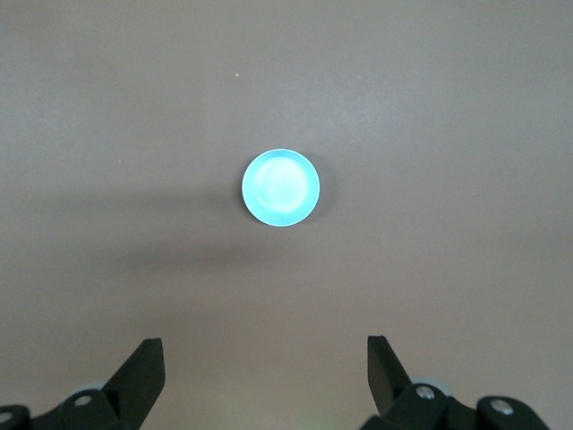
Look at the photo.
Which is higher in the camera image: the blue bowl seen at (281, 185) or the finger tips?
the blue bowl seen at (281, 185)
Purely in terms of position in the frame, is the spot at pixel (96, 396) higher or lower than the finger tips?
lower
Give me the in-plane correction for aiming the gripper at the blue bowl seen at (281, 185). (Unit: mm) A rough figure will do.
right: 3 millimetres, up: 62 millimetres
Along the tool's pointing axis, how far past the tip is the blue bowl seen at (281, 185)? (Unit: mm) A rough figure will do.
418 millimetres
